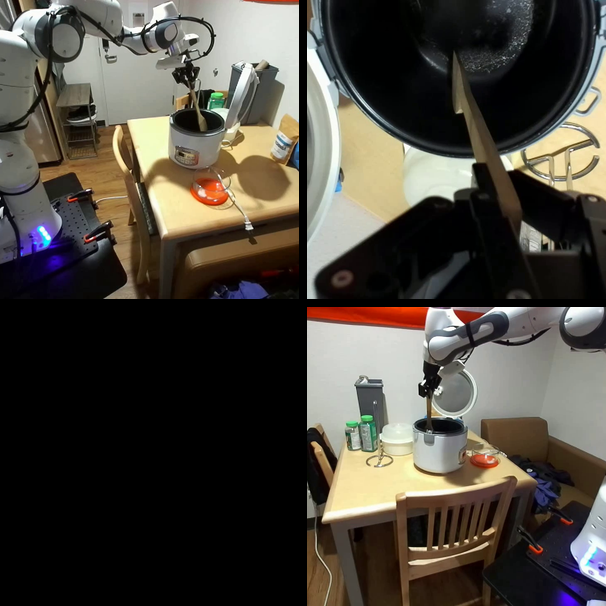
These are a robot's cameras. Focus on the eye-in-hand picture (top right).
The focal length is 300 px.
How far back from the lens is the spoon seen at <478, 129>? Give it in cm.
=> approx. 20 cm
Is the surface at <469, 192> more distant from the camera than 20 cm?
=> no
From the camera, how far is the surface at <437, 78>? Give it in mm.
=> approx. 431 mm
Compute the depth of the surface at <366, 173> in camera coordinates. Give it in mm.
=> approx. 732 mm
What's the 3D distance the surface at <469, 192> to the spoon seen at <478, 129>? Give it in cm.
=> approx. 7 cm
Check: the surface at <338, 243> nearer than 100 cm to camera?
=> yes
